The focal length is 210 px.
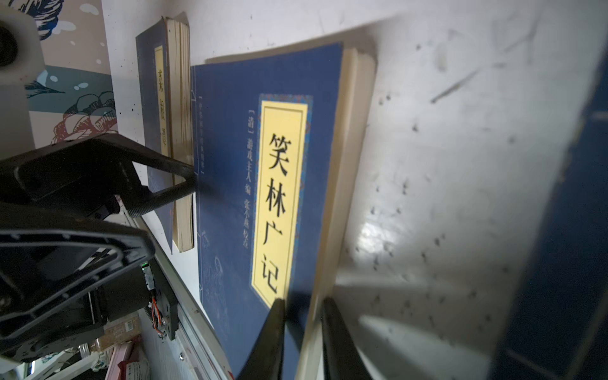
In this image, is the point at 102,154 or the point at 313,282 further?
the point at 102,154

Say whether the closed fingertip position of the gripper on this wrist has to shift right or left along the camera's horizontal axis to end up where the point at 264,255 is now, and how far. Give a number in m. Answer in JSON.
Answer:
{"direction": "left", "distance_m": 0.018}

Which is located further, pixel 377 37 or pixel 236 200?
pixel 236 200

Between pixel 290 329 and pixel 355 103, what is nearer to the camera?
pixel 355 103

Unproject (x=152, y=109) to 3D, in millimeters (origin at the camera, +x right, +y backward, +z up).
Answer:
(-152, -216, 73)

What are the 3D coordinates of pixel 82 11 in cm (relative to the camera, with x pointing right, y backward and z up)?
(-45.3, -43.9, 33.8)

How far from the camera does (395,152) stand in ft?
0.227

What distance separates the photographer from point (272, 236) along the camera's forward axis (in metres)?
0.100

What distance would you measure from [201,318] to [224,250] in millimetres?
164

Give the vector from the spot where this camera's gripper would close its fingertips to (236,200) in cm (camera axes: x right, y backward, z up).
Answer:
(-3.7, -2.7, 4.3)

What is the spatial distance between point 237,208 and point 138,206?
0.383ft

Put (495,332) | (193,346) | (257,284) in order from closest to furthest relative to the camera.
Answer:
(495,332)
(257,284)
(193,346)

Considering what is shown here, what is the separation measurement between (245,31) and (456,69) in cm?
10.2

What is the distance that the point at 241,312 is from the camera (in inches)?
5.27

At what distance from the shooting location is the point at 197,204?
173 millimetres

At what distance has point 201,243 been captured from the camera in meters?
0.176

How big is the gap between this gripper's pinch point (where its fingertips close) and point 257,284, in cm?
3.1

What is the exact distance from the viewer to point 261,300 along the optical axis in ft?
0.371

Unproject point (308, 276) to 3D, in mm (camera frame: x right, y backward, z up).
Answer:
(2, -84, -33)

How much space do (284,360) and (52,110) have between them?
2.149 feet

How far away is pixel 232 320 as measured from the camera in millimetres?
145

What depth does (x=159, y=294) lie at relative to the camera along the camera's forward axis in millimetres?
317

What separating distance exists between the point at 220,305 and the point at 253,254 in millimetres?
76

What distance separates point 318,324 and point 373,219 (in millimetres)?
49

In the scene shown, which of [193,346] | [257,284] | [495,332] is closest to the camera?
[495,332]

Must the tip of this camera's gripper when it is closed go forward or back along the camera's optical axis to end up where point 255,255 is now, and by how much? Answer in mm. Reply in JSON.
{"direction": "forward", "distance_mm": 18}

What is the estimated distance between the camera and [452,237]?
0.203ft
